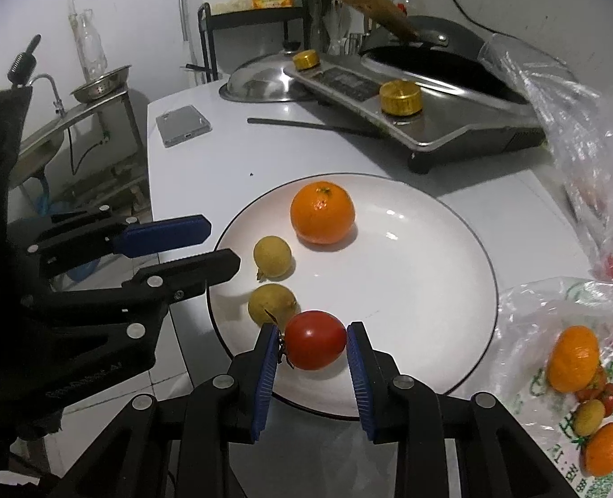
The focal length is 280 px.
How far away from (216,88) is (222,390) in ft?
2.183

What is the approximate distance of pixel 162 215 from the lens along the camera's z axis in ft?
0.791

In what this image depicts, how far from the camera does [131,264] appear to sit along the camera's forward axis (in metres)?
1.136

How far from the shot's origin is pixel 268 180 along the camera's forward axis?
0.875 feet

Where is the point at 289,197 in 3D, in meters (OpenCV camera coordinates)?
(-0.013, -0.039, 0.204)

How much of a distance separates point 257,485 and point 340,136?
1.174ft

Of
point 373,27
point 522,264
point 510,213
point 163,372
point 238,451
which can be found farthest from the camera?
point 163,372

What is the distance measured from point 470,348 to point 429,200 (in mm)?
115

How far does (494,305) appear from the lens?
130mm

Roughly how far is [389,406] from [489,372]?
0.347 feet

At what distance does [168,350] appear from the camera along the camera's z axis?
33.97 inches

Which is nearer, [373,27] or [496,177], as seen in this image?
[496,177]

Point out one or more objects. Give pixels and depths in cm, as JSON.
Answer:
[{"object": "red tomato", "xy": [315, 340], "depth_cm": 11.1}]

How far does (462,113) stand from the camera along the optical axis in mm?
208

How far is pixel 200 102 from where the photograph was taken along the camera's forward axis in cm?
48.4

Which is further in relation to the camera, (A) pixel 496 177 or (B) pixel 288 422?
(A) pixel 496 177

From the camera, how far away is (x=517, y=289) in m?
0.152

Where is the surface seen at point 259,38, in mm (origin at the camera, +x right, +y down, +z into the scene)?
(-197, -878, 890)
